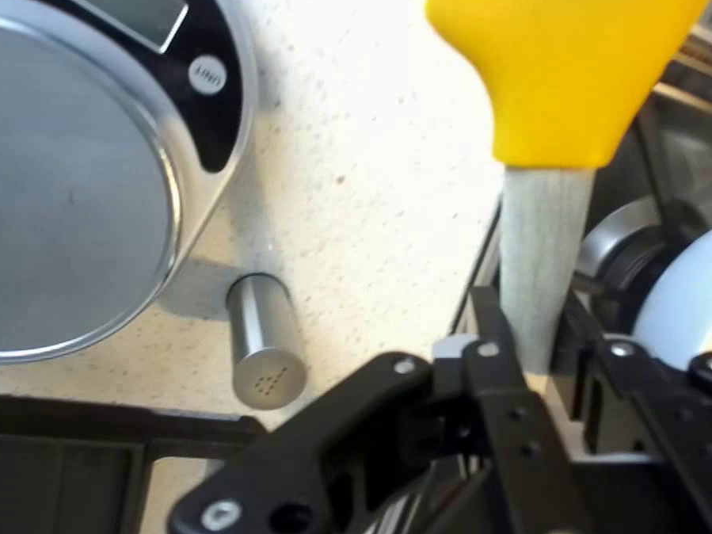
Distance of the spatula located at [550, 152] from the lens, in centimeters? The spatula located at [550, 152] sits about 12.6 cm away.
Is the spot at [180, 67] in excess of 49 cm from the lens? nope
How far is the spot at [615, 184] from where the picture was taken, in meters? I'd say 0.334 m.
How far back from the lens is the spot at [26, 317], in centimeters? Around 26.9 cm.
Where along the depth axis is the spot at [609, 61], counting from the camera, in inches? The camera is 4.5 in from the spot at [609, 61].
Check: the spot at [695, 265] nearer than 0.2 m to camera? nope
